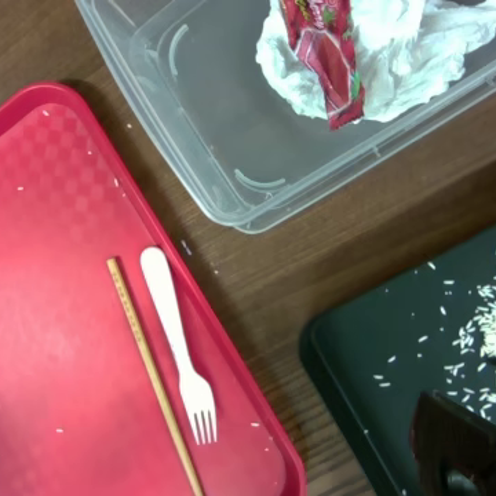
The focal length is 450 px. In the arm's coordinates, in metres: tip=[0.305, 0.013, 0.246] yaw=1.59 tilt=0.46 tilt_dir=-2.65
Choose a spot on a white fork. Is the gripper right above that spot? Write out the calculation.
White fork: at (197, 400)
Where the gripper would land: (272, 284)
Offset right in the image ≈ -0.057 m
Offset up in the image ≈ -0.094 m
Image right, in the arm's axes = (cos(yaw), sin(yaw)) = (cos(1.59), sin(1.59)) = (-0.019, 1.000)
Image up, in the arm's axes = (-sin(yaw), cos(yaw)) = (-1.000, -0.019)
Move = offset right × image right + offset up × image up = -0.057 × (-0.019, 1.000) + (-0.094) × (-1.000, -0.019) = (0.095, -0.055) m
New position = tip + move = (0.305, 0.013) + (0.095, -0.055) = (0.400, -0.042) m
Length of the move = √(0.095² + (-0.055)²) = 0.110 m
Lined up (within 0.02 m)? 0.110 ≥ 0.02, so no
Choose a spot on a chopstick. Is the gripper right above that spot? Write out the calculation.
Chopstick: at (112, 261)
Where the gripper would land: (272, 284)
Offset right in the image ≈ -0.131 m
Offset up in the image ≈ 0.017 m
Image right, in the arm's axes = (cos(yaw), sin(yaw)) = (cos(1.59), sin(1.59)) = (-0.019, 1.000)
Image up, in the arm's axes = (-sin(yaw), cos(yaw)) = (-1.000, -0.019)
Move = offset right × image right + offset up × image up = -0.131 × (-0.019, 1.000) + 0.017 × (-1.000, -0.019) = (-0.015, -0.131) m
New position = tip + move = (0.305, 0.013) + (-0.015, -0.131) = (0.290, -0.118) m
Length of the move = √((-0.015)² + (-0.131)²) = 0.132 m
Lined up (within 0.02 m)? 0.132 ≥ 0.02, so no
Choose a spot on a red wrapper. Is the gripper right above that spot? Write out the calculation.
Red wrapper: at (332, 33)
Where the gripper would land: (272, 284)
Offset right in the image ≈ 0.042 m
Offset up in the image ≈ 0.170 m
Image right, in the arm's axes = (cos(yaw), sin(yaw)) = (cos(1.59), sin(1.59)) = (-0.019, 1.000)
Image up, in the arm's axes = (-sin(yaw), cos(yaw)) = (-1.000, -0.019)
Move = offset right × image right + offset up × image up = 0.042 × (-0.019, 1.000) + 0.170 × (-1.000, -0.019) = (-0.171, 0.039) m
New position = tip + move = (0.305, 0.013) + (-0.171, 0.039) = (0.134, 0.052) m
Length of the move = √((-0.171)² + 0.039²) = 0.175 m
Lined up (within 0.02 m)? 0.175 ≥ 0.02, so no
